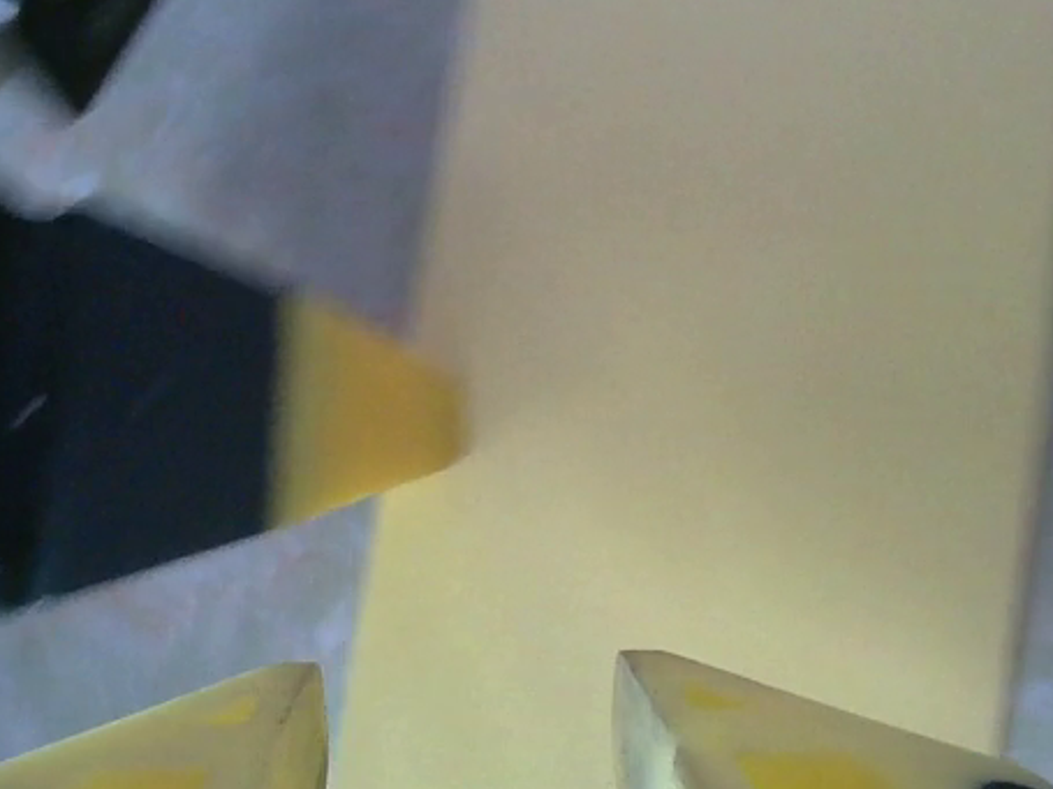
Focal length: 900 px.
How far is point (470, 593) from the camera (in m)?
0.19
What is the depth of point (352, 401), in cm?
14.4
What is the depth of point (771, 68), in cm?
15.9
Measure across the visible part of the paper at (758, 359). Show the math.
Actual size ≈ 12.4 cm
Opposite edges: (417, 315), (1047, 398)
Size in pixels = √((1047 - 417)² + (398 - 315)²) = 635 px
